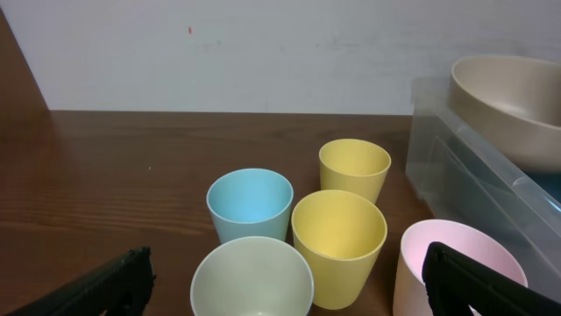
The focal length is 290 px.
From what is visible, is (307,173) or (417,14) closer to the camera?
(307,173)

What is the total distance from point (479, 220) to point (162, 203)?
35.1cm

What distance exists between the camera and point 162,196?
0.38 metres

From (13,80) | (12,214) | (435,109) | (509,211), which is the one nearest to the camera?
(509,211)

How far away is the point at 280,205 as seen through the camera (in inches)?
11.01

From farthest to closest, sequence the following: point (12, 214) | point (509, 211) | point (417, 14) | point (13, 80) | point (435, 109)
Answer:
point (13, 80) → point (417, 14) → point (12, 214) → point (435, 109) → point (509, 211)

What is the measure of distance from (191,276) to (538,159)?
1.147 ft

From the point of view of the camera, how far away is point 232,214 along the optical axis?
29.3cm

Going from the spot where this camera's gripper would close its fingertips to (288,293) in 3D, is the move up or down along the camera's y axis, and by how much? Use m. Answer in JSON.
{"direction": "down", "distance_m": 0.067}

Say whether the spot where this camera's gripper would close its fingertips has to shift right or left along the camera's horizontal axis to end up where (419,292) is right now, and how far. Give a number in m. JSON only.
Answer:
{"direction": "right", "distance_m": 0.041}

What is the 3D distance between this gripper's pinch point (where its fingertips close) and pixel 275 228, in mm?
146

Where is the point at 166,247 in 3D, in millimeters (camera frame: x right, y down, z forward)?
(-126, 96, 309)

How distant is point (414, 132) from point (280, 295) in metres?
0.28

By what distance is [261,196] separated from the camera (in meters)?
0.29

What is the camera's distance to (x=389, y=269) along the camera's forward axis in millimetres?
284

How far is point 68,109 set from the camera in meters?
0.62

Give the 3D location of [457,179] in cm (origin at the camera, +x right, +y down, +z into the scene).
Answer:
(17.3, 2.1, 28.1)

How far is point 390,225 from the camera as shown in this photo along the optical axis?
0.34 m

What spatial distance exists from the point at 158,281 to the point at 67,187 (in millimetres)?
231

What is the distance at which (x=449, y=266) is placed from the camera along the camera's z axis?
0.232ft

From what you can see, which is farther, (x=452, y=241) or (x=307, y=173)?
(x=307, y=173)

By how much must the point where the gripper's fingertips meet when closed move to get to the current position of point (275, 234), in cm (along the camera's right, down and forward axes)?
(-0.5, 3.1, 14.8)

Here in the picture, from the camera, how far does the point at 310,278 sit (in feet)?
0.60

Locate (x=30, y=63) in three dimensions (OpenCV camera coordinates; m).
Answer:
(-0.511, -0.193, 0.571)

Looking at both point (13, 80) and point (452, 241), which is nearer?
point (452, 241)

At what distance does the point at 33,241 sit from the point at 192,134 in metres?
0.28

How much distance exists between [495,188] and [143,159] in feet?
1.50
